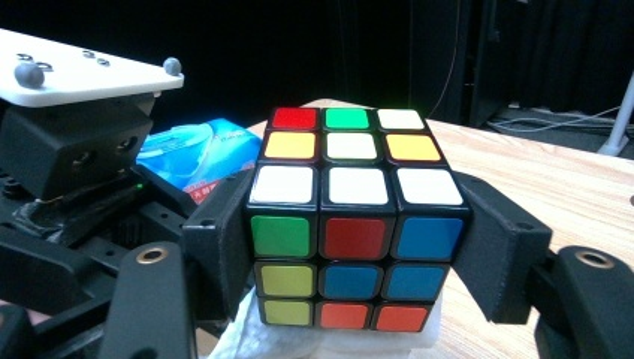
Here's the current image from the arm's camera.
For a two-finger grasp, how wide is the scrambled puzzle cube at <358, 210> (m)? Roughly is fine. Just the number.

0.05

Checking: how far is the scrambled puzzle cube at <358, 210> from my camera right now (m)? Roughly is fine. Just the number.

0.07

